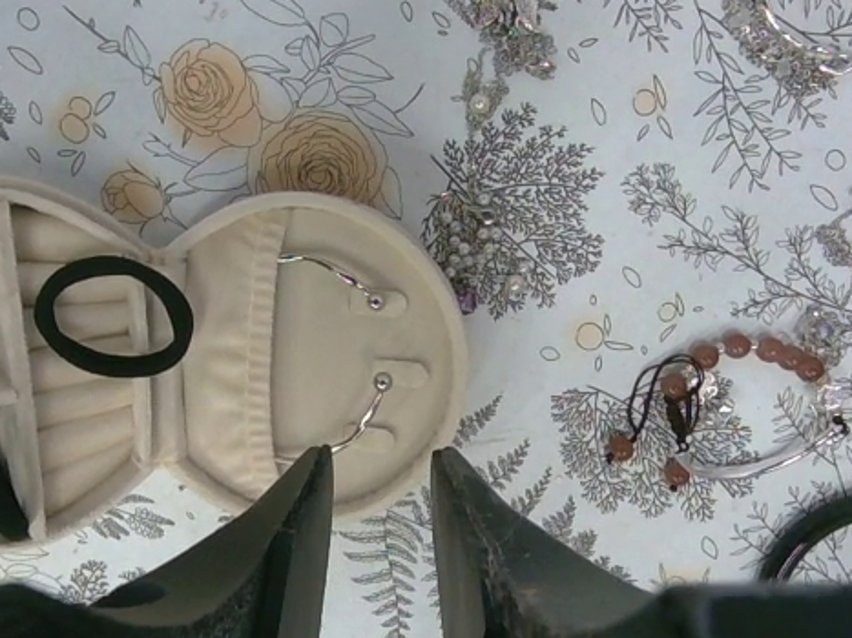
**Which direction in the image should the reddish bead at pixel (737, 343) move to be in line with the gripper? Say right or left. Answer in JSON.**
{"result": "left"}

**To line up sideways with the cream round jewelry box at pixel (329, 336), should the gripper move to the left or to the right? Answer in JSON.**
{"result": "left"}

